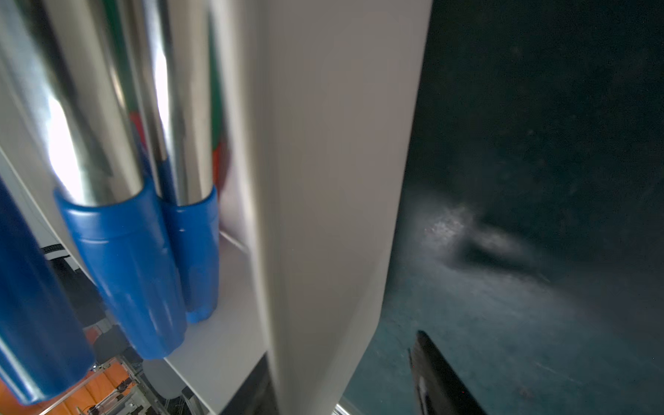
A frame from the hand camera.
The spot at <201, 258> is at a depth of 13.4 cm.
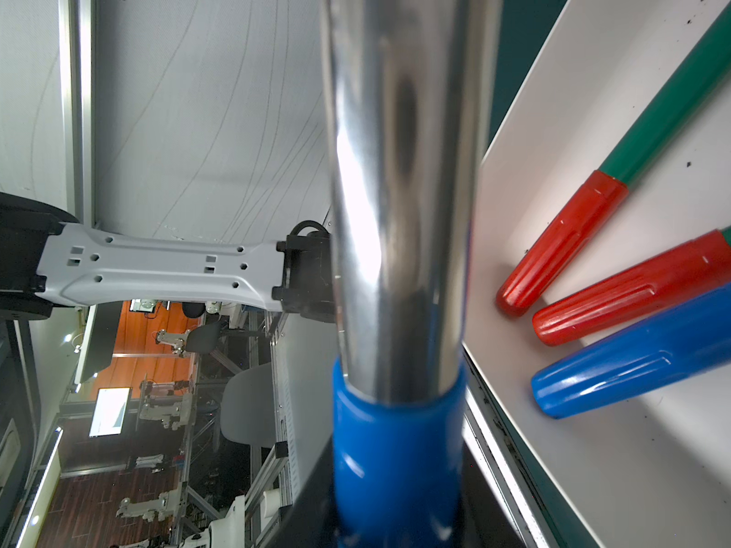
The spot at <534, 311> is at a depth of 23.0 cm.
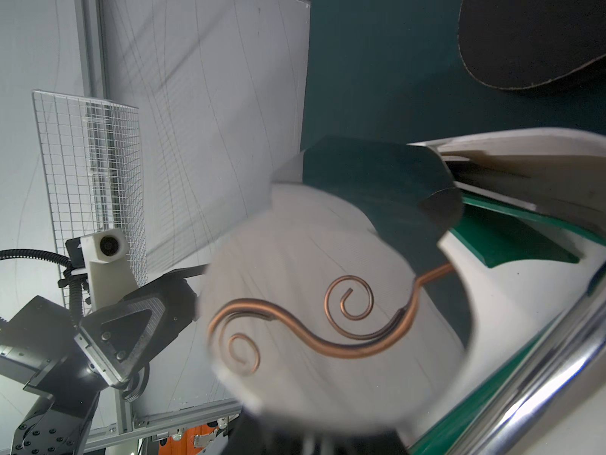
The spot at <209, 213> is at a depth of 58.6 cm.
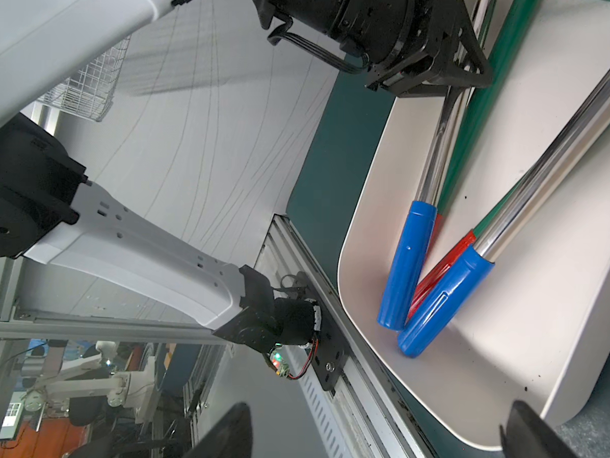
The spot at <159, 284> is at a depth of 37.3 cm.
